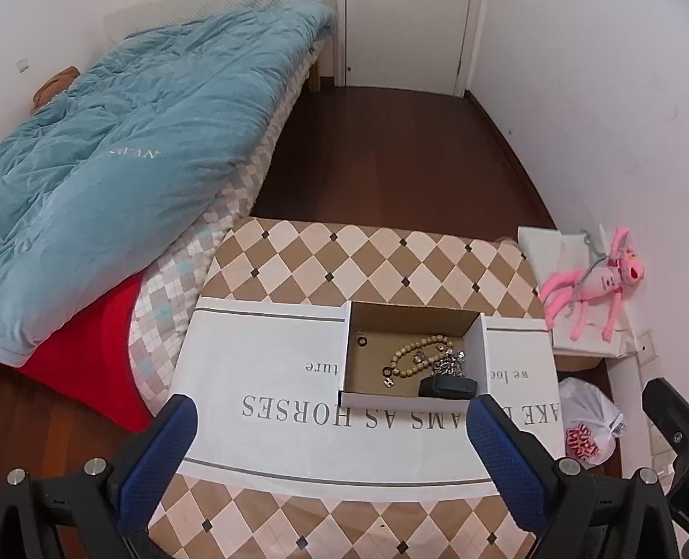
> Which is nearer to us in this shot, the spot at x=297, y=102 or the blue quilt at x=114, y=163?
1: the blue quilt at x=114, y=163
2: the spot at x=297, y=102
1
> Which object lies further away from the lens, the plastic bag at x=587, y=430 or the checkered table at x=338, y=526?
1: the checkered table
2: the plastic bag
2
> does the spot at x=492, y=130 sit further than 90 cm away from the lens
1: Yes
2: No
1
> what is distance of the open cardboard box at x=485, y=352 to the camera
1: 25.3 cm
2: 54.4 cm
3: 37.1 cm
3
